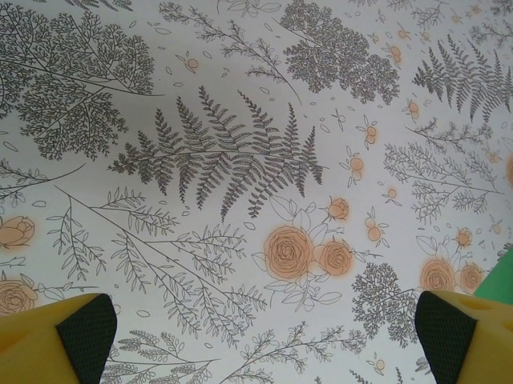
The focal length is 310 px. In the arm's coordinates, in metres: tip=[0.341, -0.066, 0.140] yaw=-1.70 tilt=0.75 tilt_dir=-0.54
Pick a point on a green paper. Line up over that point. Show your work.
Green paper: pixel (495, 288)
Where the gripper would land: (199, 283)
Error right in the image ~ 0.283 m
Error up in the image ~ -0.016 m
Image right, in the arm's axes = (cos(yaw), sin(yaw)) = (cos(-1.70), sin(-1.70)) = (-0.129, -0.992)
Image up, in the arm's axes = (-sin(yaw), cos(yaw)) = (0.992, -0.129)
Move = error right * image right + error up * image up = 0.283 * (-0.129, -0.992) + (-0.016) * (0.992, -0.129) = (-0.052, -0.279) m
New position = tip + move = (0.341, -0.066) + (-0.052, -0.279) = (0.289, -0.345) m
Distance to move = sqrt((-0.052)**2 + (-0.279)**2) = 0.284 m
Already lined up (within 0.02 m)? 0.284 >= 0.02, so no
